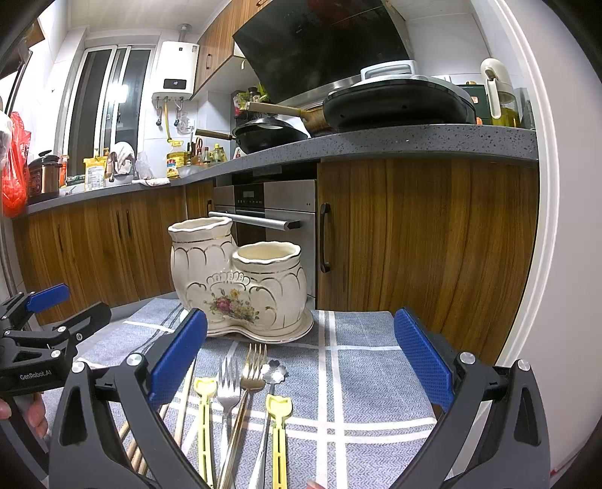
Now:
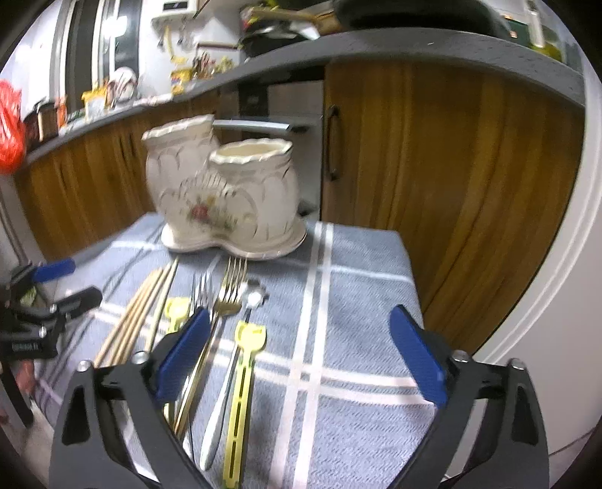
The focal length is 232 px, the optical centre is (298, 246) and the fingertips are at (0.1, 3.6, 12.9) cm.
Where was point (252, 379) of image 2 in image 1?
[286, 438]
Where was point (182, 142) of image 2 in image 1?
[208, 241]
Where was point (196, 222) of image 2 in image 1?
[218, 311]
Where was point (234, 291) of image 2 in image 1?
[257, 370]
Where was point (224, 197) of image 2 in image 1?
[248, 292]
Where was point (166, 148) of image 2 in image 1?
[193, 245]
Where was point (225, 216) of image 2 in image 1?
[248, 307]
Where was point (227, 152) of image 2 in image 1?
[246, 252]
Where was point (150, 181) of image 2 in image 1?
[174, 272]
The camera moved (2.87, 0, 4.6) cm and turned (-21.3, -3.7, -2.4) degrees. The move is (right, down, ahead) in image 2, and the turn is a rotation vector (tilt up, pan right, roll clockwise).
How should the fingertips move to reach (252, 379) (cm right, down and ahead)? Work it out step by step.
Same point in image 1: (286, 438)
Lens distortion: too large to triangulate
Estimated depth ≈ 14.6 cm
Right of the camera ≈ -3.3 cm
Down from the camera ≈ 9.6 cm
Offset = (right, down, depth) − fingertips = (-3.3, 9.6, 14.6) − (0.1, 3.6, 12.9) = (-3.4, 6.0, 1.7) cm
Would closing now pinch that exact spot? no
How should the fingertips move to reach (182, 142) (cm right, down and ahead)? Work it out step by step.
Same point in image 1: (208, 241)
Lens distortion: too large to triangulate
Estimated depth ≈ 18.5 cm
Right of the camera ≈ -11.0 cm
Down from the camera ≈ -10.0 cm
Offset = (right, down, depth) − fingertips = (-11.0, -10.0, 18.5) − (0.1, 3.6, 12.9) = (-11.1, -13.6, 5.6) cm
Would closing now pinch that exact spot? no
